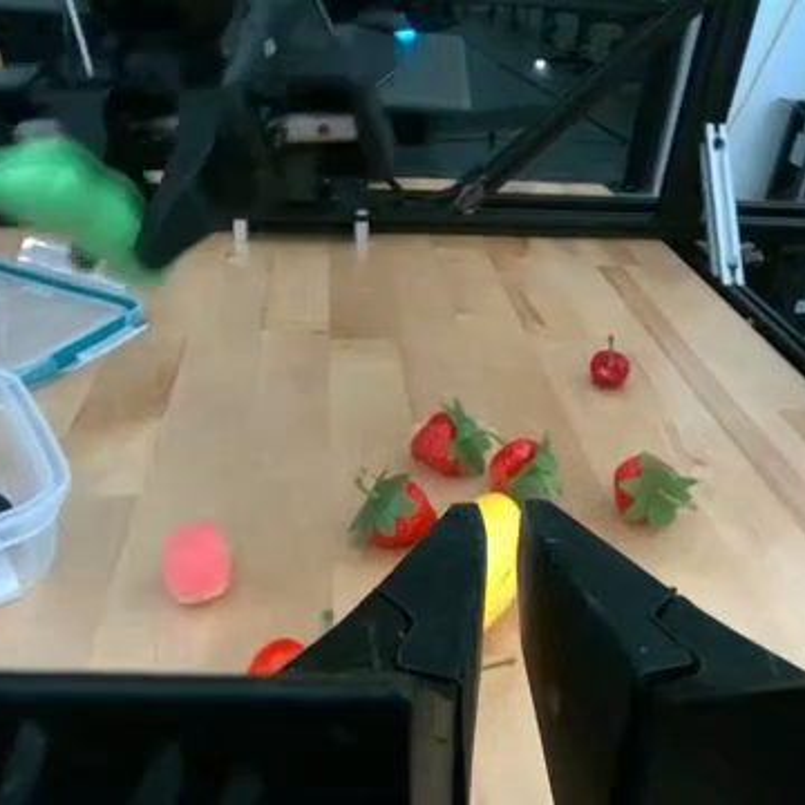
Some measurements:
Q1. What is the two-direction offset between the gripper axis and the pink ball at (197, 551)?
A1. 10.7 cm left / 9.8 cm down

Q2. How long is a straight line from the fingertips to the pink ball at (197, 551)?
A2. ~21.5 cm

